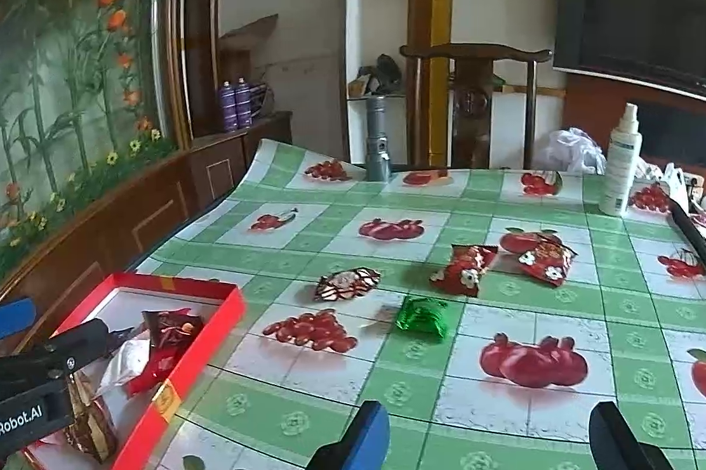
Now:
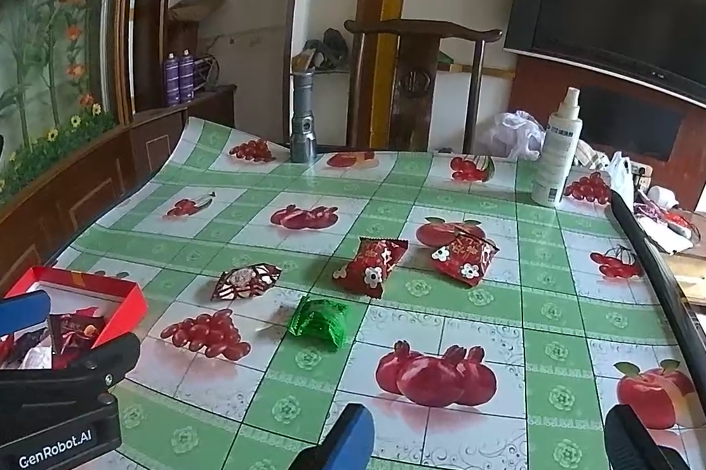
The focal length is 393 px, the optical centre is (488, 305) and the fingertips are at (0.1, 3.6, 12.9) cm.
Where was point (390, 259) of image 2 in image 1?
[483, 262]
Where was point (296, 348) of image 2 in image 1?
[402, 341]
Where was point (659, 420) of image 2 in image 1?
out of view
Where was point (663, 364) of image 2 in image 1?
out of view
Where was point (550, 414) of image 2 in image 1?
[635, 392]
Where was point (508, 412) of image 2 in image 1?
[600, 391]
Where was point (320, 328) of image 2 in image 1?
[427, 322]
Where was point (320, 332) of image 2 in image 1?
[426, 326]
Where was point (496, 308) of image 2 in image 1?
[581, 304]
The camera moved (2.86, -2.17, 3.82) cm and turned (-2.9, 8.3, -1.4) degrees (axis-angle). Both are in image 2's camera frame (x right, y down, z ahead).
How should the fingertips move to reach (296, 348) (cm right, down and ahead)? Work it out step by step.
Match in image 1: (402, 341)
Lens distortion: too large to triangulate
Depth ≈ 27.8 cm
Right of the camera ≈ -14.9 cm
Down from the camera ≈ 3.3 cm
Offset = (right, down, depth) - fingertips = (-14.9, 3.3, 27.8) - (0.1, 3.6, 12.9) = (-15.0, -0.3, 14.9) cm
Would the fingertips close on that exact spot? no
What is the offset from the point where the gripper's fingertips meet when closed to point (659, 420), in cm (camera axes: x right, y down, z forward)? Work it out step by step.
Match in image 1: out of view, so can't triangulate
Depth ≈ 27.9 cm
Right of the camera ≈ 13.5 cm
Down from the camera ≈ 9.1 cm
Offset = (right, down, depth) - fingertips = (13.5, 9.1, 27.9) - (0.1, 3.6, 12.9) = (13.4, 5.5, 15.0) cm
Would the fingertips close on that exact spot? no
